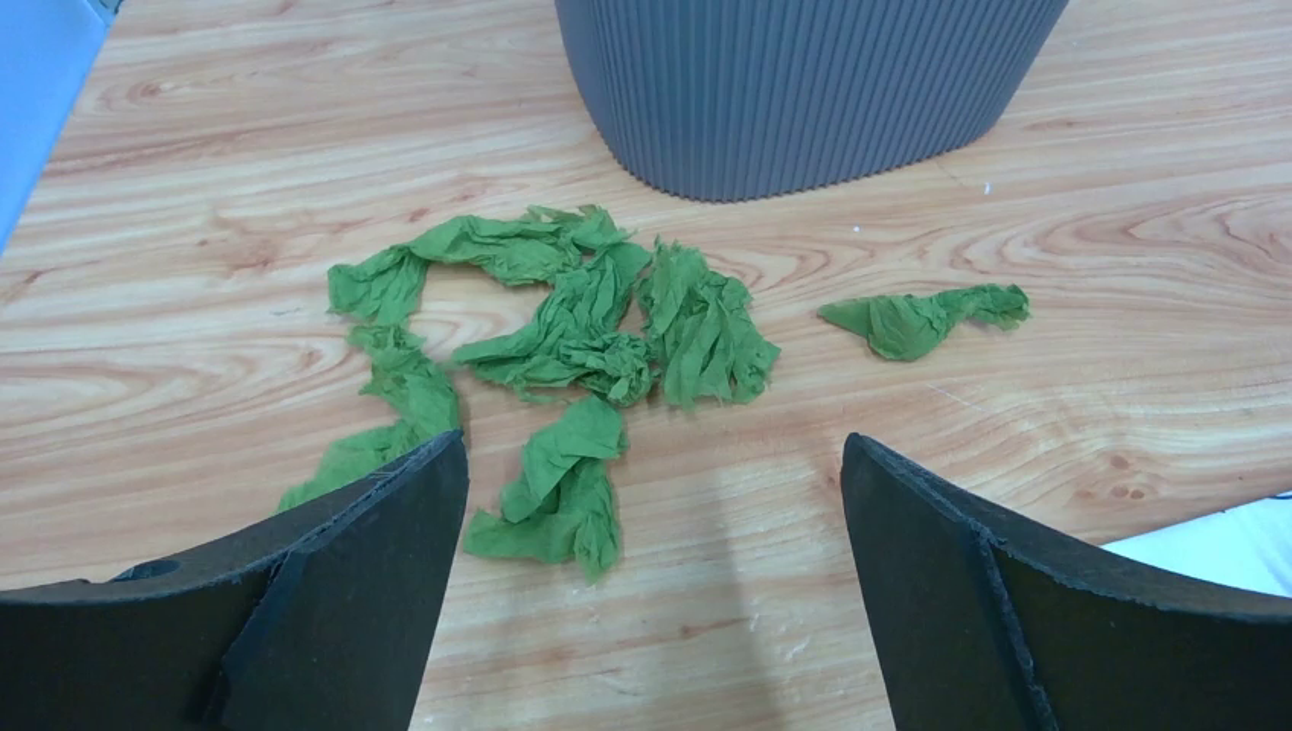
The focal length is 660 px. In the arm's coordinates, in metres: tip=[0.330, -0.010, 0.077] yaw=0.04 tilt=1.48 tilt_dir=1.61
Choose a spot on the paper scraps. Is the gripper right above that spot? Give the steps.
Paper scraps: pixel (579, 326)
Where the gripper would land: (665, 549)
Offset right in the image ≈ -0.030 m
Offset up in the image ≈ 0.077 m
Image right, in the arm's axes = (cos(yaw), sin(yaw)) = (cos(0.04), sin(0.04)) = (0.999, 0.040)
Image up, in the arm's axes = (-sin(yaw), cos(yaw)) = (-0.040, 0.999)
Move = offset right × image right + offset up × image up = -0.030 × (0.999, 0.040) + 0.077 × (-0.040, 0.999) = (-0.033, 0.076) m
New position = tip + move = (0.330, -0.010) + (-0.033, 0.076) = (0.297, 0.066) m
Distance to move = √((-0.033)² + 0.076²) = 0.083 m
Lined up (within 0.02 m)? 0.083 ≥ 0.02, so no
